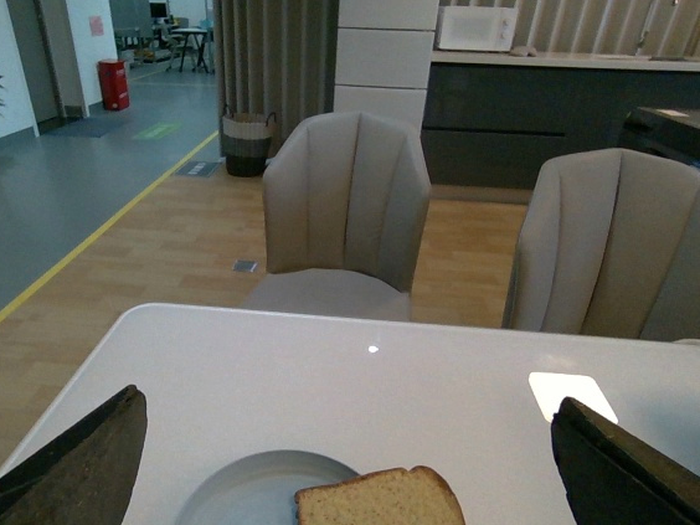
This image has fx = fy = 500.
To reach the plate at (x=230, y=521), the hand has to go left.
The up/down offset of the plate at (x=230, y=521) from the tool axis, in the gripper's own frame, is 0.35 metres down.
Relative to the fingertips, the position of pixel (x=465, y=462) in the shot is lower.
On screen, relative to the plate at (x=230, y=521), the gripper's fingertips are higher.
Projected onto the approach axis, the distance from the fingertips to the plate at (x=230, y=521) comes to 0.23 metres.
